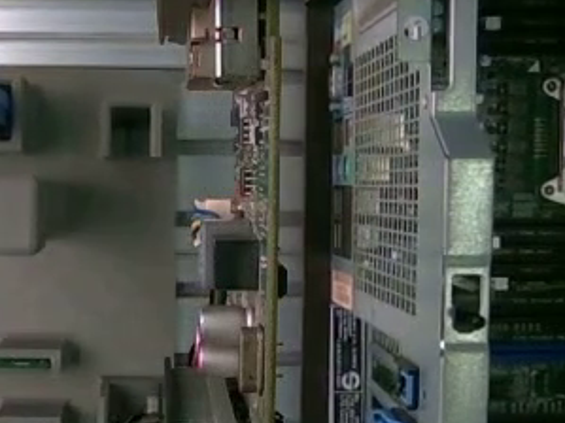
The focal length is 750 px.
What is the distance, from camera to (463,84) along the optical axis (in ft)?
0.908

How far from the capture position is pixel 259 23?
12.5 cm

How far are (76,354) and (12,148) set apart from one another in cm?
12.2

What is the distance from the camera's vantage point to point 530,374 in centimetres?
43.1

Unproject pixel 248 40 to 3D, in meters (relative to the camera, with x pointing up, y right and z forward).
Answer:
(0.028, -0.006, 0.125)

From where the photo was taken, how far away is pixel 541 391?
432 millimetres

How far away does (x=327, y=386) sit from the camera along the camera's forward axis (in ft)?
1.357

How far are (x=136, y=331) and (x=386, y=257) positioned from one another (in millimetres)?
155

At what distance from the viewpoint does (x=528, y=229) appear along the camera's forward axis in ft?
1.397

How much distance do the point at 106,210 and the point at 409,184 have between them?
17.8 centimetres

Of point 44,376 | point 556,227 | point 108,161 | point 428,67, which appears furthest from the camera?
point 556,227

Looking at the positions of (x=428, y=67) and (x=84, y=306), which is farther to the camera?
(x=84, y=306)

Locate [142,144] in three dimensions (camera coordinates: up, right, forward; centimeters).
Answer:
(3.5, -7.4, 38.8)

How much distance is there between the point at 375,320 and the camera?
0.338 m

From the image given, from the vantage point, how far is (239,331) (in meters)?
0.141

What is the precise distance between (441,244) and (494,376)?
0.193 m

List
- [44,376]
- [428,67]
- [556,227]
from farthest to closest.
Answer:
1. [556,227]
2. [44,376]
3. [428,67]

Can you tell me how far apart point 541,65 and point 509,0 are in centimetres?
3.9

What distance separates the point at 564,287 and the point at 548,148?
0.252ft

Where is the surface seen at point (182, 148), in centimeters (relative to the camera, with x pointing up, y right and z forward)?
(3.5, -5.6, 41.2)

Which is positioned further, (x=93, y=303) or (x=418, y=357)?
(x=93, y=303)

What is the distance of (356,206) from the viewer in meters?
0.368

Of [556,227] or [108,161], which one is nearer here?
[108,161]
